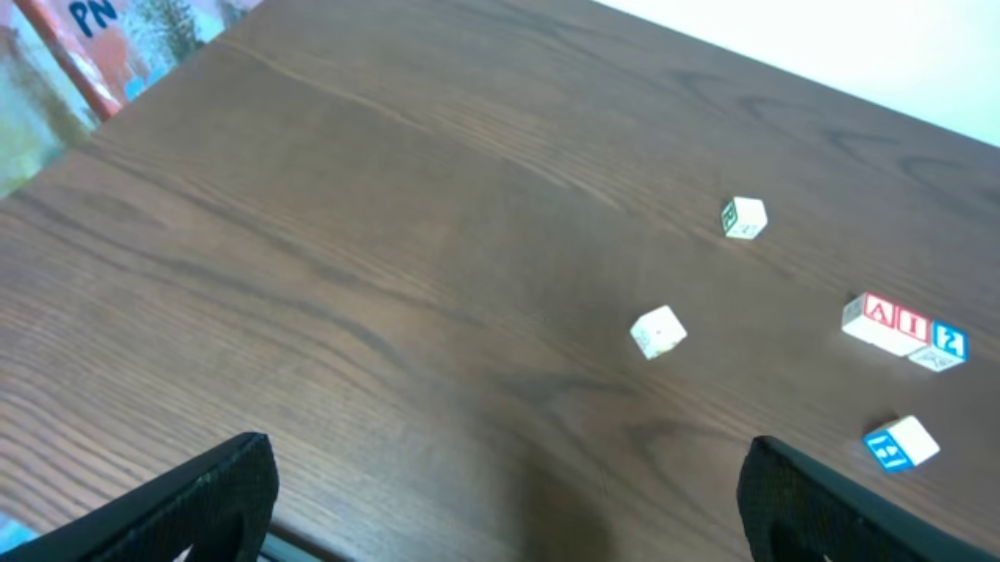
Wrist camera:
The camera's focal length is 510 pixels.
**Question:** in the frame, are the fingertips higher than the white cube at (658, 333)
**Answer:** No.

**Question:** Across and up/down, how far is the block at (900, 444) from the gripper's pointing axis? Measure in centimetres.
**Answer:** You'd move 31.3 centimetres right and 21.8 centimetres down.

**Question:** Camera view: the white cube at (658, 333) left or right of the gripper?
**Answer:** That's right.

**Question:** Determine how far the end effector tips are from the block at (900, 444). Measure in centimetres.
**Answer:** About 44.5 centimetres.

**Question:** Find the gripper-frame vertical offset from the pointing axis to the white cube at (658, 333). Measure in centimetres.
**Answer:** The gripper should go 15.4 centimetres down.

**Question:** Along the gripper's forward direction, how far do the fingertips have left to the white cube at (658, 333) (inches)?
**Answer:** Close to 11.5 inches.

